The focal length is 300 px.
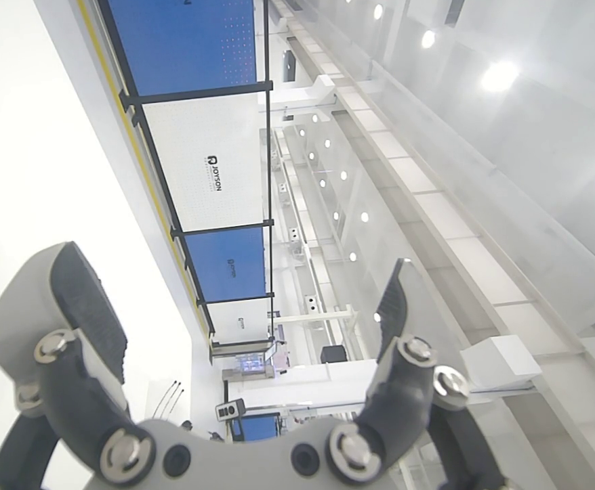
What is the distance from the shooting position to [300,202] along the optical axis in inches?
261.14

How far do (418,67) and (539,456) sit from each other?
16.139ft

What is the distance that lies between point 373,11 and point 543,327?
5309 mm

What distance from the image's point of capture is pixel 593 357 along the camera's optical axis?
3273mm

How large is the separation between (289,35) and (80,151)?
7.537m

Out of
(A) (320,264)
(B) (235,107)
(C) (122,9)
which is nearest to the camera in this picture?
(C) (122,9)

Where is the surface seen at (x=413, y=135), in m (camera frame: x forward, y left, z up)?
(5.202, -1.749, 1.792)

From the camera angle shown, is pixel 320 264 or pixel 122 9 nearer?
pixel 122 9

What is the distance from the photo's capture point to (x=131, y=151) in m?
1.754

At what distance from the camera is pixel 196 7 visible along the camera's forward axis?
149.4 cm

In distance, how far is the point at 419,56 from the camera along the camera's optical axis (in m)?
4.840

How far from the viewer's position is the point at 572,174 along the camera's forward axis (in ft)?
11.400

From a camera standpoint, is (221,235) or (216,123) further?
(221,235)

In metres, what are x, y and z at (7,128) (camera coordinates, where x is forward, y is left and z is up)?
(0.211, 0.251, 0.101)

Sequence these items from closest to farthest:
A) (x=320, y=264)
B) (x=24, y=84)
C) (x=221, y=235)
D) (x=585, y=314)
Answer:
(x=24, y=84), (x=221, y=235), (x=585, y=314), (x=320, y=264)

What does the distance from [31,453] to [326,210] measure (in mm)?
6743

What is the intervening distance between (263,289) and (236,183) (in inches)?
45.45

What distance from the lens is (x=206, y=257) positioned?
2.590 meters

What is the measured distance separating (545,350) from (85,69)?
14.283 ft

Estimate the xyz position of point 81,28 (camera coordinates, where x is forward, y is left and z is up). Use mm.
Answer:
(1340, 1138, 1146)

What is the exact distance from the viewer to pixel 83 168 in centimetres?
33.2

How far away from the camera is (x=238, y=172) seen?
2233mm

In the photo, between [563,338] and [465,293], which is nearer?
[563,338]
